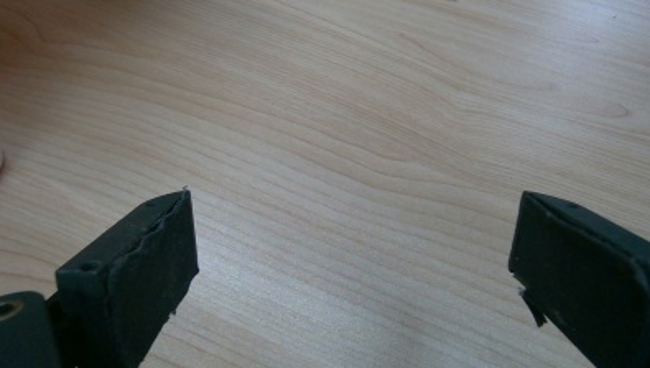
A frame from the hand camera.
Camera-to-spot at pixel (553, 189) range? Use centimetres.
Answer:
17.6
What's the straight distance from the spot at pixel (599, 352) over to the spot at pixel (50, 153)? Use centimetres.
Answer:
21.0
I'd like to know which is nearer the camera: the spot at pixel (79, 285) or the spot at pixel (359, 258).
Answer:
spot at pixel (79, 285)
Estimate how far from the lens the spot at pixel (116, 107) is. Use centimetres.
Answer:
18.2
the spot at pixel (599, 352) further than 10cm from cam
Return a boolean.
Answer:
false
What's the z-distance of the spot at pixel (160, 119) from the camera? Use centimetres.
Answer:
18.1
